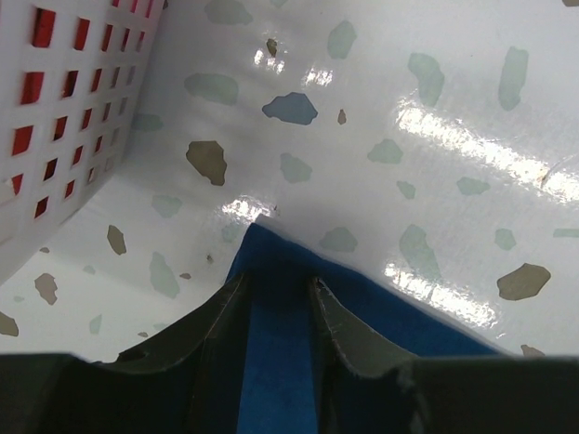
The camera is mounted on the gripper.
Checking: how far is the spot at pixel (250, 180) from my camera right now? 14 cm
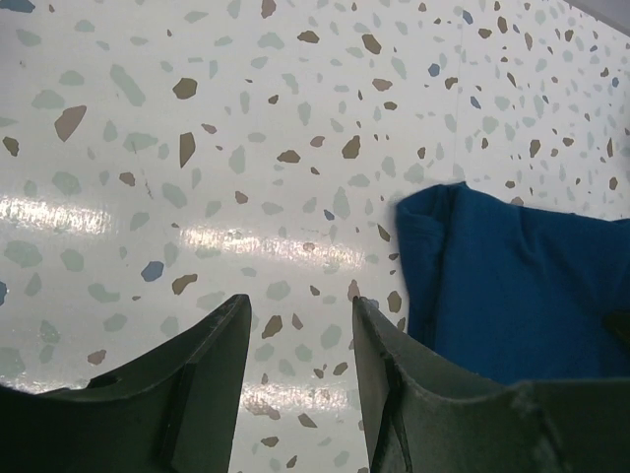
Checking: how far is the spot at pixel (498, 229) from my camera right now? 37 cm
